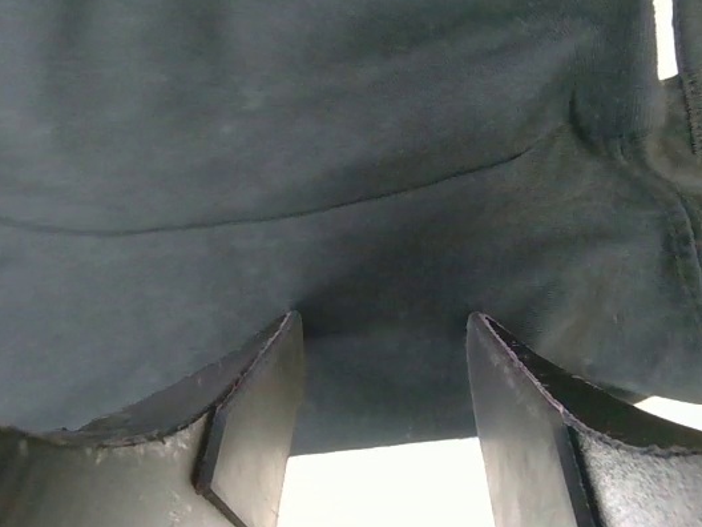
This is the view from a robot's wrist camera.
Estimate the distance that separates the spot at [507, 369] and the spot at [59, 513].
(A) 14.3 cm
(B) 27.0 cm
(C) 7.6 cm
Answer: (C) 7.6 cm
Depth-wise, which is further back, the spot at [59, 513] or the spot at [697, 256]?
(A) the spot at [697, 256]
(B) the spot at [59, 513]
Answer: (A) the spot at [697, 256]
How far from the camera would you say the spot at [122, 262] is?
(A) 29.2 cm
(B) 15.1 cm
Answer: (B) 15.1 cm
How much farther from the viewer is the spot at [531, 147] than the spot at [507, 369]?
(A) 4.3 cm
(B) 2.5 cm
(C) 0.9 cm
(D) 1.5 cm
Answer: (B) 2.5 cm
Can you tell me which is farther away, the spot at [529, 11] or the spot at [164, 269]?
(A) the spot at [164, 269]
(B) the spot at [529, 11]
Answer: (A) the spot at [164, 269]
